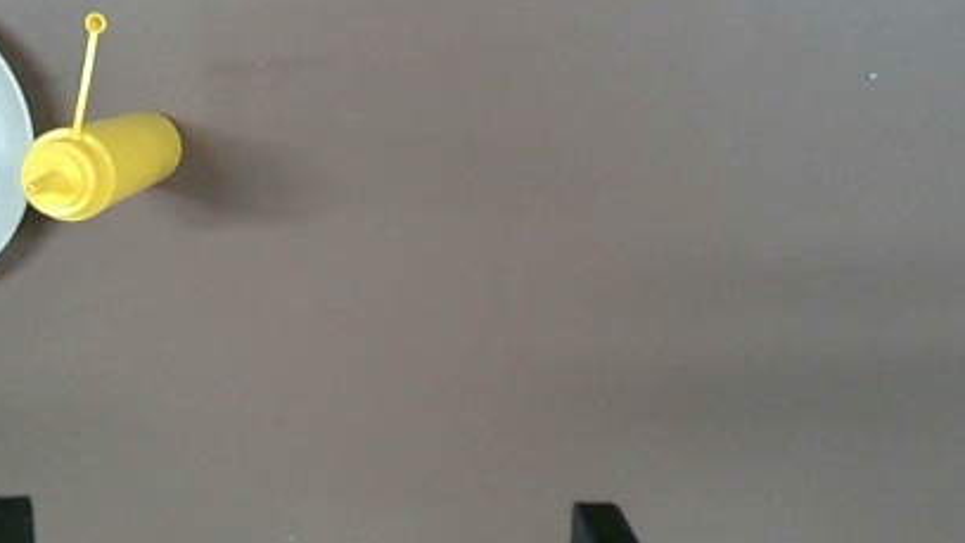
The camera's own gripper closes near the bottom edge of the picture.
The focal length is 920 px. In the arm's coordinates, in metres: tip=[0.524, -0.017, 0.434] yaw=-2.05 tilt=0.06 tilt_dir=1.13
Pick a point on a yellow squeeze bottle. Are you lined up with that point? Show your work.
Yellow squeeze bottle: pixel (88, 167)
Going straight down, the gripper lands at: (386, 201)
Gap right in the picture ~ -0.143 m
Gap up in the picture ~ 0.038 m
Picture right, in the arm's axes = (cos(yaw), sin(yaw)) = (cos(-2.05), sin(-2.05)) = (-0.461, -0.887)
Picture up, in the arm's axes = (-sin(yaw), cos(yaw)) = (0.887, -0.461)
Move = gap right * picture right + gap up * picture up = -0.143 * (-0.461, -0.887) + 0.038 * (0.887, -0.461) = (0.100, 0.109) m
Target = tip + move = (0.524, -0.017) + (0.100, 0.109) = (0.624, 0.092) m
Distance to move = sqrt(0.100**2 + 0.109**2) = 0.148 m
Lined up (within 0.02 m)? 0.148 >= 0.02, so no
